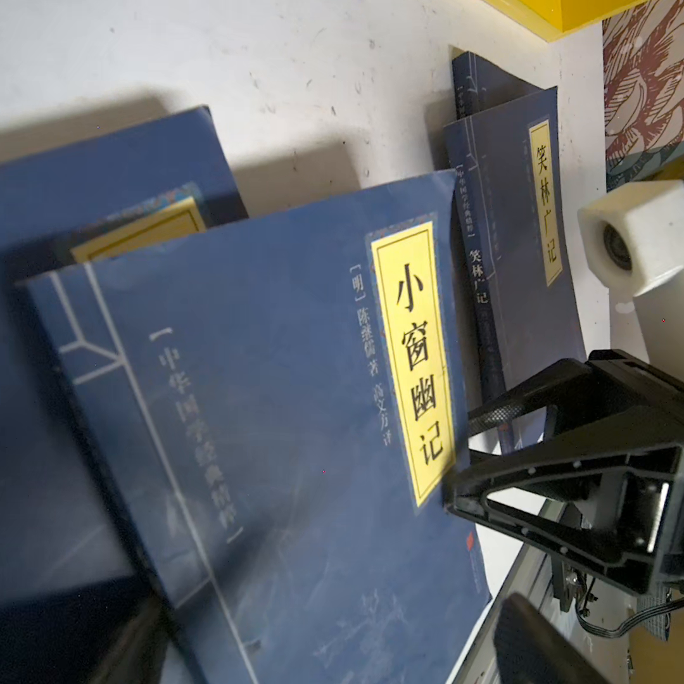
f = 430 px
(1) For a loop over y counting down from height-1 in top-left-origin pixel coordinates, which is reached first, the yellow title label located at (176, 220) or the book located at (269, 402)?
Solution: the book
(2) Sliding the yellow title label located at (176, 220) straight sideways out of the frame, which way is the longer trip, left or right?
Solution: right
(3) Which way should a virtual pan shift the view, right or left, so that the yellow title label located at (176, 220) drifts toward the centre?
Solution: left
